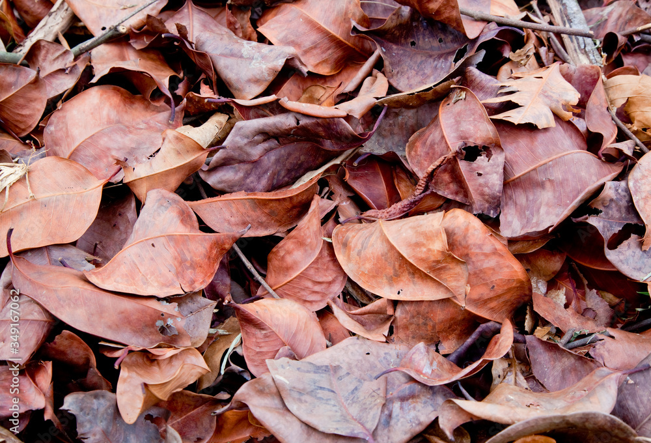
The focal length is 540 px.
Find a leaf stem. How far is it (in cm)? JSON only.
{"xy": [254, 271], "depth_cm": 30.2}
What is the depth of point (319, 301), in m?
0.297
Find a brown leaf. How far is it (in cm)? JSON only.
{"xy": [111, 305], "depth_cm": 26.4}
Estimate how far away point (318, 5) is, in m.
0.344
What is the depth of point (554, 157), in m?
0.296
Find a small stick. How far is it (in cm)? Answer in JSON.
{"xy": [525, 23], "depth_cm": 33.2}
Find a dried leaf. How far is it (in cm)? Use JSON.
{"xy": [163, 251], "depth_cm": 27.5}
